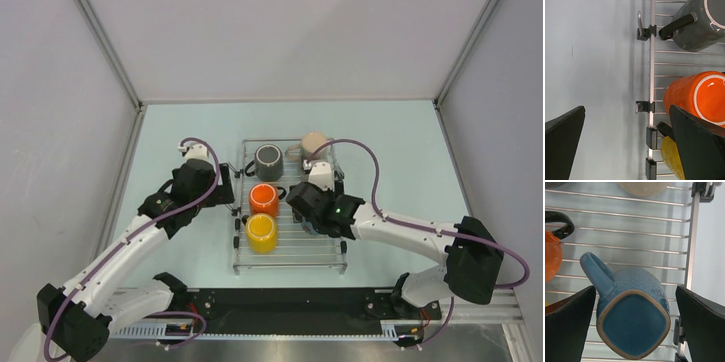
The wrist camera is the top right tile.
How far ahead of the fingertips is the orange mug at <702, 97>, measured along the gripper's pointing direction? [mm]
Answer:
38 millimetres.
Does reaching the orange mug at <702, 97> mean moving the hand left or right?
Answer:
Right.
